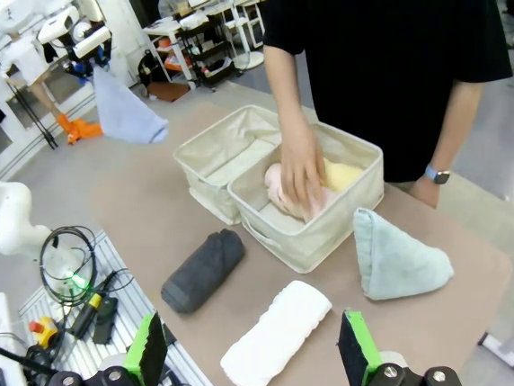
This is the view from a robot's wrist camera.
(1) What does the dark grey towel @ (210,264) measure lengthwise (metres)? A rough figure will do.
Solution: ~0.21 m
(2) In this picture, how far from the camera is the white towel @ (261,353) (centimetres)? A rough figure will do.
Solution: ~52 cm
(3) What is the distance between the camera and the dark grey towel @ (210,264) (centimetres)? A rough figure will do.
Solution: ~66 cm
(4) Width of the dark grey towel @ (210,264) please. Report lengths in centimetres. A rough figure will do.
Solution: ~9 cm
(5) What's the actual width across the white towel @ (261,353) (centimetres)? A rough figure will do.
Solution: ~8 cm
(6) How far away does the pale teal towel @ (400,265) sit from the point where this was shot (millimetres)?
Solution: ~513 mm
